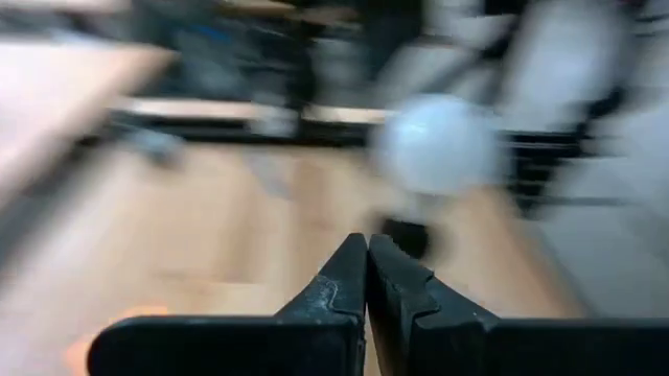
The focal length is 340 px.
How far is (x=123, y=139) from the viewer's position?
2.104ft

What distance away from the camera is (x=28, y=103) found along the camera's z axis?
757mm

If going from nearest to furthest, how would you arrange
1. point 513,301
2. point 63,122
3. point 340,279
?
point 340,279
point 513,301
point 63,122

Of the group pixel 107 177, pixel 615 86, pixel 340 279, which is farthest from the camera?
pixel 615 86

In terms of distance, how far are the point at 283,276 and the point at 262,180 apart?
0.207 meters

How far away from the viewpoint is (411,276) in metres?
0.073

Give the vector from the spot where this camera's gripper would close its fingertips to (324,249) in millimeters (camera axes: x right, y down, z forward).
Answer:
(-28, 64, 375)

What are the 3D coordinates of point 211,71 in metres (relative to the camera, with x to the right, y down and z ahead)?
(-0.631, -0.602, 1.702)

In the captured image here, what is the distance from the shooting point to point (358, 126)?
703mm

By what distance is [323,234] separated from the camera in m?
0.507

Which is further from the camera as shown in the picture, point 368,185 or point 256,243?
point 368,185

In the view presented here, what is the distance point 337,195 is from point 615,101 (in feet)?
1.901

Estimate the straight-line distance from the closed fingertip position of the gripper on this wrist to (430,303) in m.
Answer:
0.048

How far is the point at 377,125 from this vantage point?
2.301 ft

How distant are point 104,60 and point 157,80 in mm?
167

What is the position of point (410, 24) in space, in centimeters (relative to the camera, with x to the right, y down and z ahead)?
(5.8, -13.2, 26.8)

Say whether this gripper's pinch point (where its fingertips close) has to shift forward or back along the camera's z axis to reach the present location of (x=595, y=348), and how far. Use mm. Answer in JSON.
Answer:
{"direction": "back", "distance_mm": 74}

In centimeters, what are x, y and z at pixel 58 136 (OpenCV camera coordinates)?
(-55.2, -10.8, 66.3)

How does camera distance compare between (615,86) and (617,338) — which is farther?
(615,86)

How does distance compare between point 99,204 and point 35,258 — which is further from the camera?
point 99,204

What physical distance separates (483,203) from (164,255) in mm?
515

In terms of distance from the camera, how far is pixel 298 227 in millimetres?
514

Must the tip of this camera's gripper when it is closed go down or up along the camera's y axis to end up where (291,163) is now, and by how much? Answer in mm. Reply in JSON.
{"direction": "up", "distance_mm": 70}

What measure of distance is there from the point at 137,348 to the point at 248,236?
47.0 centimetres

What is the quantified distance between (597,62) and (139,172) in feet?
2.888

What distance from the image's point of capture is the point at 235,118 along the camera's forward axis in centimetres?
71.3

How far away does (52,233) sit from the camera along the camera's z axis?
462mm
